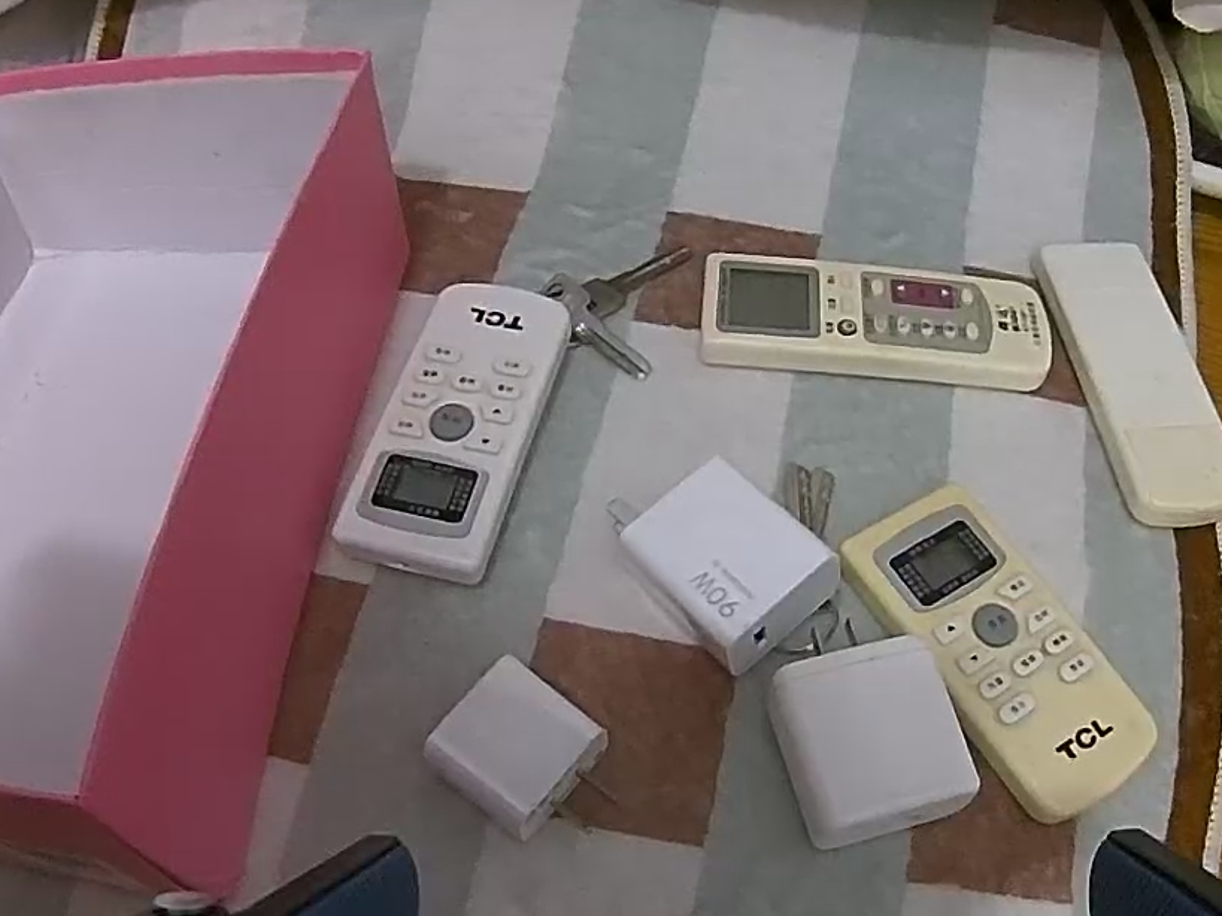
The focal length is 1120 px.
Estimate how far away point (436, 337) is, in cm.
38.8
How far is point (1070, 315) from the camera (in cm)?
43.1
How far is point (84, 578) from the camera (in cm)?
35.9
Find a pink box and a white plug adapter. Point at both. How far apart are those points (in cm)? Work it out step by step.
Pink box: at (8, 525), depth ~ 36.5 cm
White plug adapter: at (712, 546), depth ~ 35.0 cm
Difference in the image plane ~ 27.9 cm
Depth difference = 36.5 - 35.0 = 1.5 cm
Straight-line distance = sqrt(difference in the image plane**2 + depth difference**2) = sqrt(27.9**2 + 1.5**2) = 27.9 cm
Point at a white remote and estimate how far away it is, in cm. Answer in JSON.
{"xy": [455, 431], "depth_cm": 37.2}
